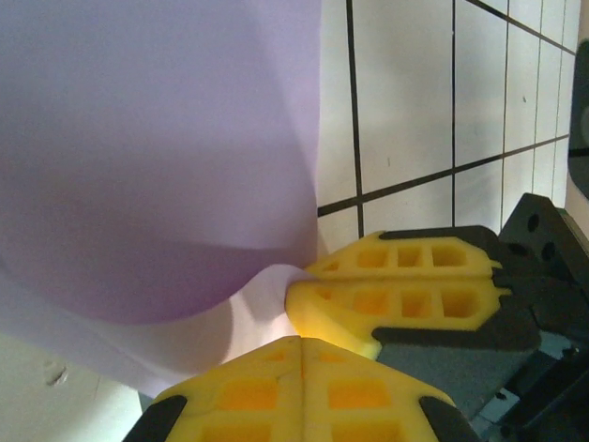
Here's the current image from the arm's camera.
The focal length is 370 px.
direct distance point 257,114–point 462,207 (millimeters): 179
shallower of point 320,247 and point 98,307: point 98,307
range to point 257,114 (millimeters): 115
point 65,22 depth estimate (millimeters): 76
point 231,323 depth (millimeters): 115
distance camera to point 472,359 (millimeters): 90
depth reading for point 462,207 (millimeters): 243
